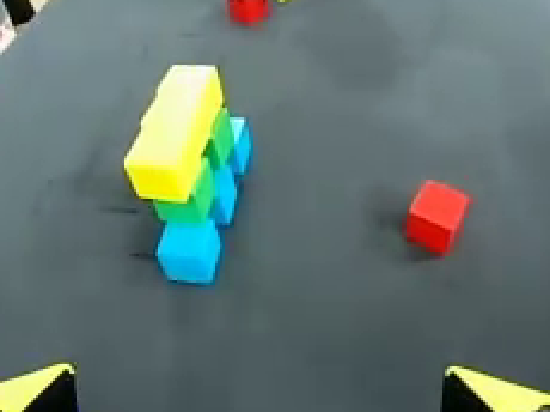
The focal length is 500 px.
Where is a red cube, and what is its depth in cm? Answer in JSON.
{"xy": [438, 209], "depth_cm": 29.8}
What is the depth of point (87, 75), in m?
0.494
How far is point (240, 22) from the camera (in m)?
0.521
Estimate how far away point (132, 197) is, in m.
0.376
